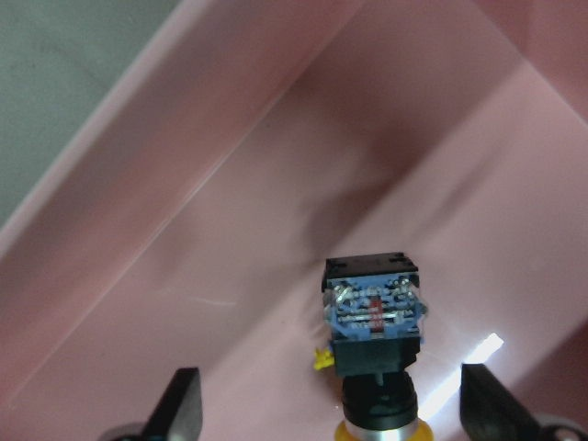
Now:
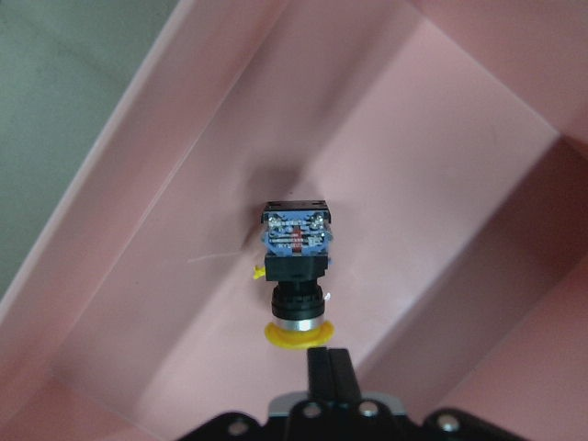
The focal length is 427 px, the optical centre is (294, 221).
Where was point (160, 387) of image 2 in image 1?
out of view
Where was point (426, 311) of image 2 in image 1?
hidden
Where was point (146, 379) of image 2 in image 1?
out of view
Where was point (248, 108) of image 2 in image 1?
[321, 127]
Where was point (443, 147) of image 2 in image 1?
[575, 210]
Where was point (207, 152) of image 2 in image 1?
[256, 178]
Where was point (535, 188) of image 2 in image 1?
out of view
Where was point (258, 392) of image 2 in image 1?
out of view
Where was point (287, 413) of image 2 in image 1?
on the gripper
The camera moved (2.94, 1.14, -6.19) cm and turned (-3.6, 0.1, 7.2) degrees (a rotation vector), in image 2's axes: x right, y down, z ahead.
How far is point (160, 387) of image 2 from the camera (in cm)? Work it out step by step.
Match in image 1: out of view, so can't triangulate
Depth ≈ 27.1 cm
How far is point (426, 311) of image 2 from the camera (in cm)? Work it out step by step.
Match in image 1: hidden, so can't triangulate
Depth ≈ 25.6 cm
